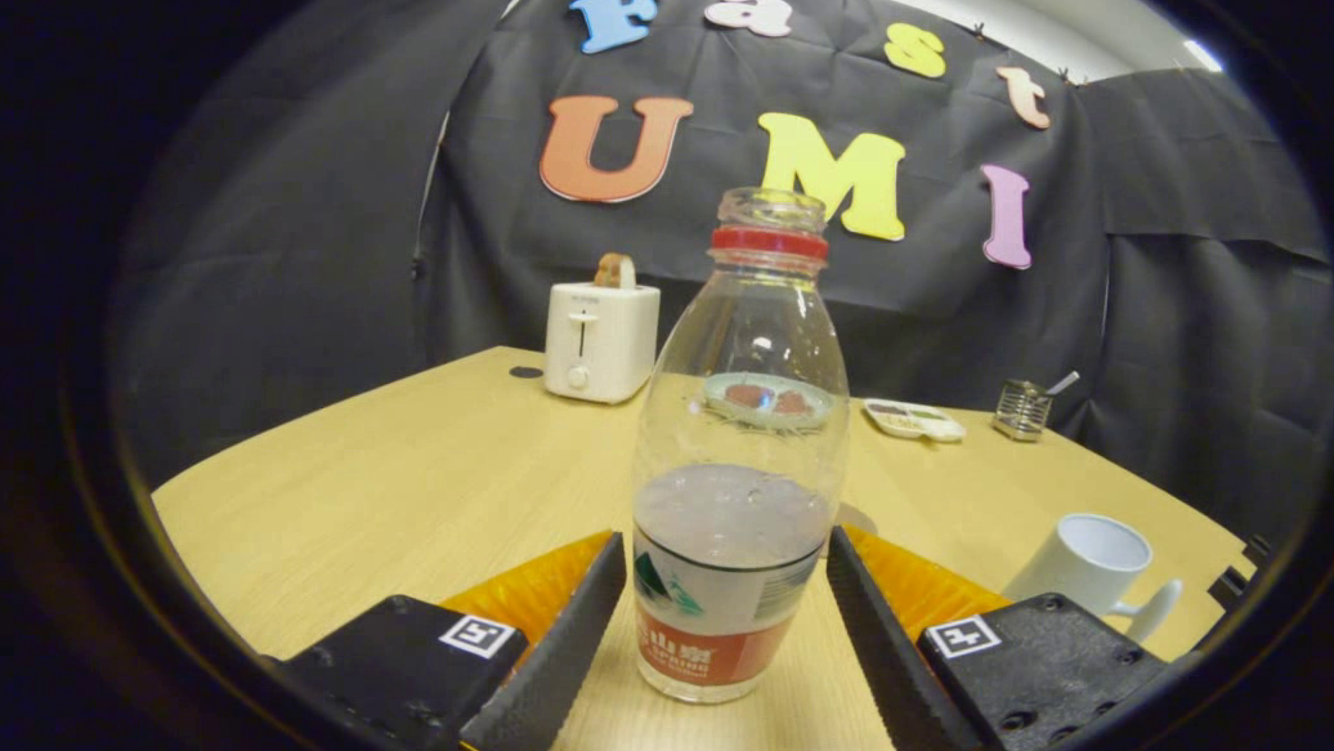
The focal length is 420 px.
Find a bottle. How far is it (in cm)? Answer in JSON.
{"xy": [734, 460], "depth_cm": 10.4}
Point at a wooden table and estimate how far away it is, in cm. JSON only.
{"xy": [406, 486], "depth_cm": 25.6}
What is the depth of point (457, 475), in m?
0.300
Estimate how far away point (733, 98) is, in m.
0.750
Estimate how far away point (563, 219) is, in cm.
76.6
